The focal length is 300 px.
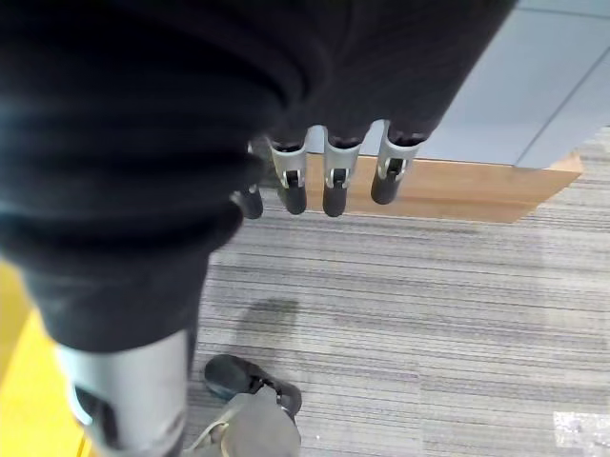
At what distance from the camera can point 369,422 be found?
1.671ft

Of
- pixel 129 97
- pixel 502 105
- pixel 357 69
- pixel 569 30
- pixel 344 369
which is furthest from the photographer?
pixel 344 369

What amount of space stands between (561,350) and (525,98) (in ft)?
1.539

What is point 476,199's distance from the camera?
1.960 ft

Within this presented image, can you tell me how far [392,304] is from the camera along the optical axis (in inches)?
23.23

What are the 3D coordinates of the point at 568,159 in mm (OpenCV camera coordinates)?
(475, -146, 509)

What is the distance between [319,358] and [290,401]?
0.297ft

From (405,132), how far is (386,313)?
20.55 inches

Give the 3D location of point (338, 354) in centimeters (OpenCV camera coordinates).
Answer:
(8.9, 20.3, 55.3)

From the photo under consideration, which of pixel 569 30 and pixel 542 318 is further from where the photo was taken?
pixel 542 318

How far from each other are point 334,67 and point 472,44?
32 mm

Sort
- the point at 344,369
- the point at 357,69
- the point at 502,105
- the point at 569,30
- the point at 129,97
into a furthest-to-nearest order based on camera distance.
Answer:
the point at 344,369 > the point at 502,105 > the point at 569,30 > the point at 357,69 > the point at 129,97

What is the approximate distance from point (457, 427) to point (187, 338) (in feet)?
1.963

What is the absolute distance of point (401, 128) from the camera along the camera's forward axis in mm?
109

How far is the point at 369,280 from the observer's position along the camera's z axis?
609 millimetres

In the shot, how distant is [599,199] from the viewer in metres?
0.681

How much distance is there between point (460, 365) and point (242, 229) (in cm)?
49.4

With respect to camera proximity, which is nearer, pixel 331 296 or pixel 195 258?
pixel 195 258

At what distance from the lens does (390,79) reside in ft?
0.266

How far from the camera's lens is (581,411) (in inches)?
20.17

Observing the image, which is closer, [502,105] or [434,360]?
[502,105]

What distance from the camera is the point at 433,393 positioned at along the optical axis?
1.723 ft

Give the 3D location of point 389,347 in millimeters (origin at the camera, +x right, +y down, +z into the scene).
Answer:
(183, 192, 557)
